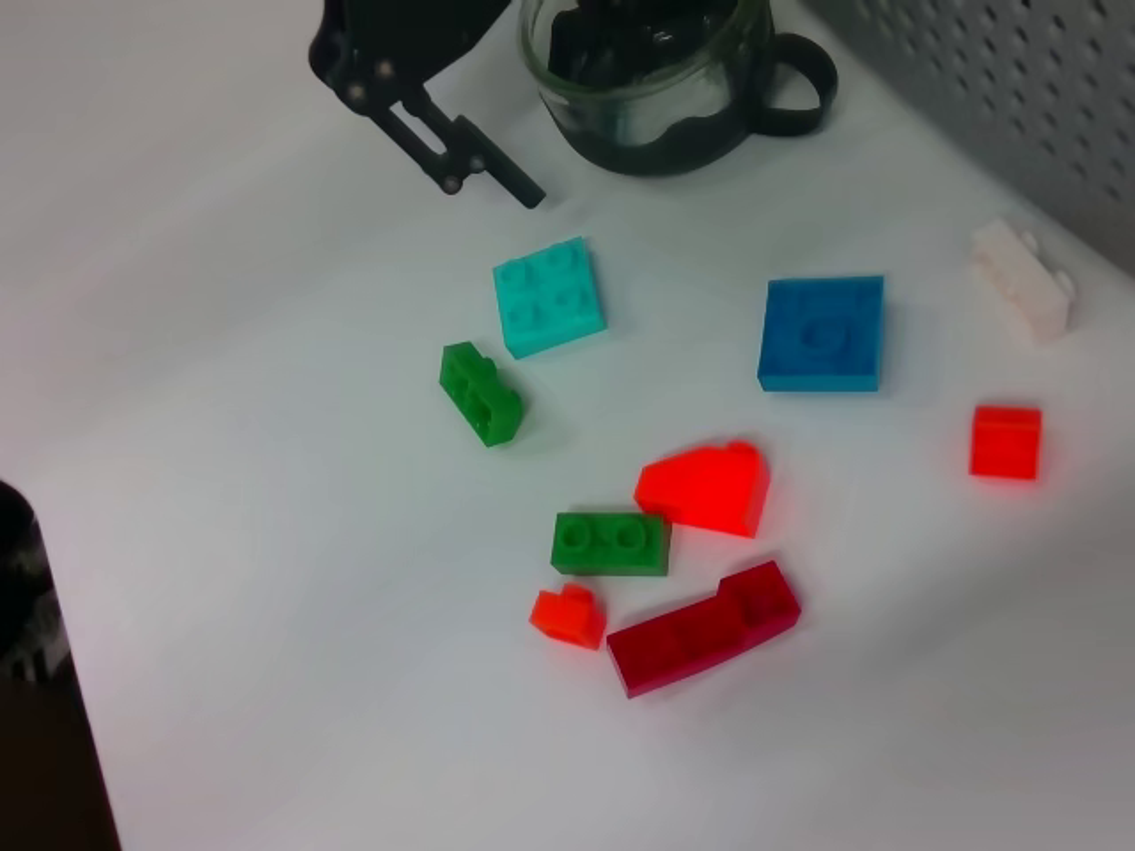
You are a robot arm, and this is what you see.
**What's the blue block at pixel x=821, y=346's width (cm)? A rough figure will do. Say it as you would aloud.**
three centimetres

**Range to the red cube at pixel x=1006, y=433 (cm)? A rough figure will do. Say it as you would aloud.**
twenty-seven centimetres

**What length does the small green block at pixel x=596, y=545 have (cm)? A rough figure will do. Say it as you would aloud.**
three centimetres

